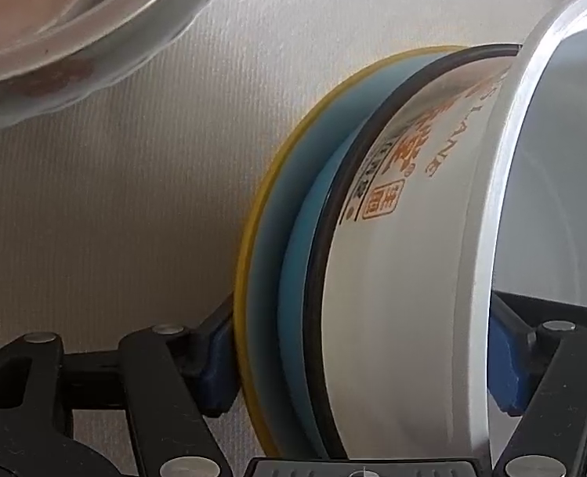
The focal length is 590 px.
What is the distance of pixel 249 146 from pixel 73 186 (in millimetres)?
63

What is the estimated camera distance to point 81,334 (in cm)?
17.1

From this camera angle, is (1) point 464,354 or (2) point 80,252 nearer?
(1) point 464,354

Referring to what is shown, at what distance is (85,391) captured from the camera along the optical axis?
9.2 cm

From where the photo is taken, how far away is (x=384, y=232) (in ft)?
0.313

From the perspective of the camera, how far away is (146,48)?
145mm

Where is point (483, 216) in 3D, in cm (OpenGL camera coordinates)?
(2.6, 0.3, -7.7)

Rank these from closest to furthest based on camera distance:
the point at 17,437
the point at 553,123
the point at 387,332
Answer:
1. the point at 17,437
2. the point at 387,332
3. the point at 553,123

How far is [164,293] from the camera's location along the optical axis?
0.184m

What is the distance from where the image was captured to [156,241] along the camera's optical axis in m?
0.185

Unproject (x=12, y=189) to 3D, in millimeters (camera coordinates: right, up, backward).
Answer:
(-88, 13, -169)

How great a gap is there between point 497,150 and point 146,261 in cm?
13.0

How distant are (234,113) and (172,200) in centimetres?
3.9

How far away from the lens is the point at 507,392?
0.104 meters

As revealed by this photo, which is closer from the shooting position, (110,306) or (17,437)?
(17,437)

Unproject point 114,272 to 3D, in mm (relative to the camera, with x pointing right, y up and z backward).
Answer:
(-56, -11, -178)

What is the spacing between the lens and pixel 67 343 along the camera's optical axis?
0.169 metres

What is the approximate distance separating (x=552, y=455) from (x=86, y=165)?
160mm

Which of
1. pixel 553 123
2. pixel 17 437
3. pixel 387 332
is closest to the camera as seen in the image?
pixel 17 437

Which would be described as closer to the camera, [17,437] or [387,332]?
[17,437]

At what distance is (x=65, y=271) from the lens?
0.172 m

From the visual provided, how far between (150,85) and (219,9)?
1.65 inches

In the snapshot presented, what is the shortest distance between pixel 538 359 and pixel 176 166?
0.134 meters
